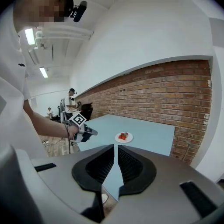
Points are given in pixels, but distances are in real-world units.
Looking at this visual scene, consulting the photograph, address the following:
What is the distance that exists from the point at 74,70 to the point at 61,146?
292.9 cm

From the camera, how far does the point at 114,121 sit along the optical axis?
3.106ft

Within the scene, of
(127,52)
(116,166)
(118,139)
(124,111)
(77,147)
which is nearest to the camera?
(116,166)

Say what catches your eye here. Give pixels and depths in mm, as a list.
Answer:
- distant plate (119, 139): 526 mm

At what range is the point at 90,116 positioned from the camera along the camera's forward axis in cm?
164.2

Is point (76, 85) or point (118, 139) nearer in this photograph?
point (118, 139)

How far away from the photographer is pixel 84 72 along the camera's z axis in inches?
65.38

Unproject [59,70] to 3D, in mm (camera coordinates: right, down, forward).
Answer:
(-2902, -2253, 2813)

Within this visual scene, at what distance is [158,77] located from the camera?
570 mm

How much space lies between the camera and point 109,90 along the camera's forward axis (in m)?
1.24

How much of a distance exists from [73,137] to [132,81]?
2.928ft

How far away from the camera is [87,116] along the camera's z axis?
4.933ft

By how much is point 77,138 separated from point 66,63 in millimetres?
3787

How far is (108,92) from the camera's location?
4.188 ft

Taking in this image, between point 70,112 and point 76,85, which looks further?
point 76,85

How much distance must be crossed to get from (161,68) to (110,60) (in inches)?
28.10

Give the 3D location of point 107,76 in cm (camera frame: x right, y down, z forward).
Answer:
(-8.7, -57.3, 101.1)

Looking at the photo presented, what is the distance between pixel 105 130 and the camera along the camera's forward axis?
29.38 inches
